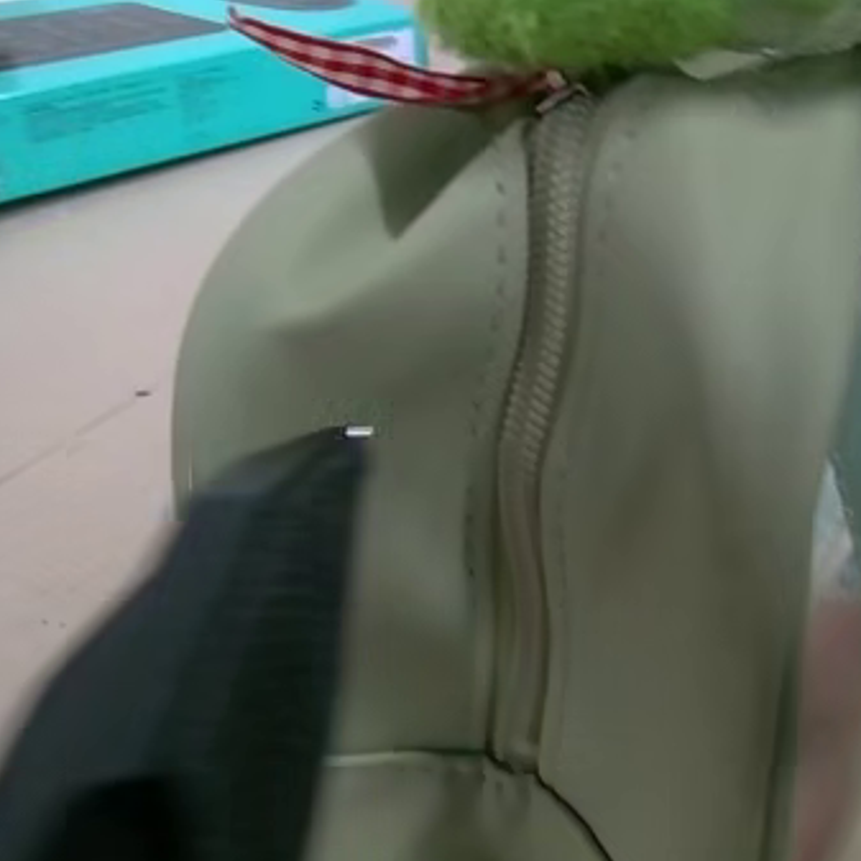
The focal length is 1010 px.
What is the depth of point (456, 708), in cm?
13.1
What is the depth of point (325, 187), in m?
0.127
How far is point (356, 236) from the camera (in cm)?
12.2
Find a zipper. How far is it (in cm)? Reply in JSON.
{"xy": [560, 131], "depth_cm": 11.4}
